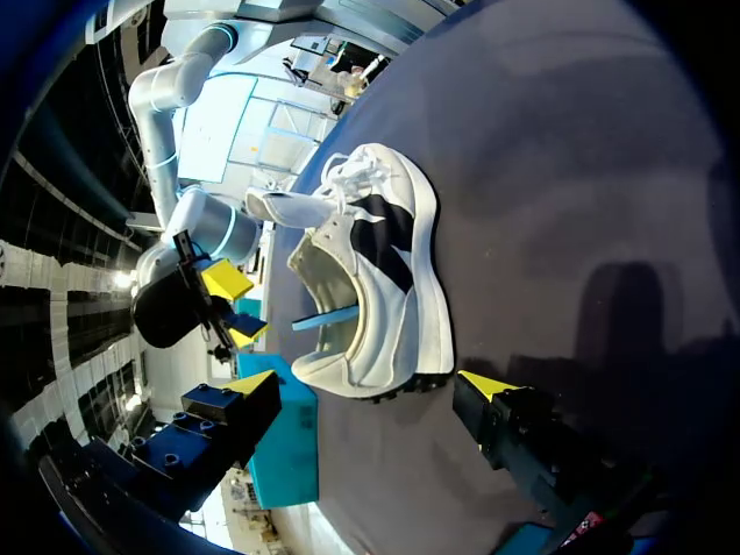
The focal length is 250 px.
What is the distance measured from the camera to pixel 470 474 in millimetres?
145

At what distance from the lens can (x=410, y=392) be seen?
0.750 feet

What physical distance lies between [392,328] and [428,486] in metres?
0.179

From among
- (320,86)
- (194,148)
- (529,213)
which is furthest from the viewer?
(320,86)

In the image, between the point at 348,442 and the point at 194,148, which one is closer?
the point at 348,442

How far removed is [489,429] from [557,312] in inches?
4.04

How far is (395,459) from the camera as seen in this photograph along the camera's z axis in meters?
0.225

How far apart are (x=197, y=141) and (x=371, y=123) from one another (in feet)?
6.593

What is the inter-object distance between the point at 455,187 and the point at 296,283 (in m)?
0.509

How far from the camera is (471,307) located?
0.186 meters

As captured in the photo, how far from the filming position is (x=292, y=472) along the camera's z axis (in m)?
0.371

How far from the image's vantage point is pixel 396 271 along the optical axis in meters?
0.185

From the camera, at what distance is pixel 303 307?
0.551 m

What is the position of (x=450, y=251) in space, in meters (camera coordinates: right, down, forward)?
(0.073, -0.023, 0.213)

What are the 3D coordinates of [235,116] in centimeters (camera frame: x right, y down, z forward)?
(-114.3, -138.4, 154.2)

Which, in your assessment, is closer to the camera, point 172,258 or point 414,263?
point 414,263

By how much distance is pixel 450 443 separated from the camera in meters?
0.172
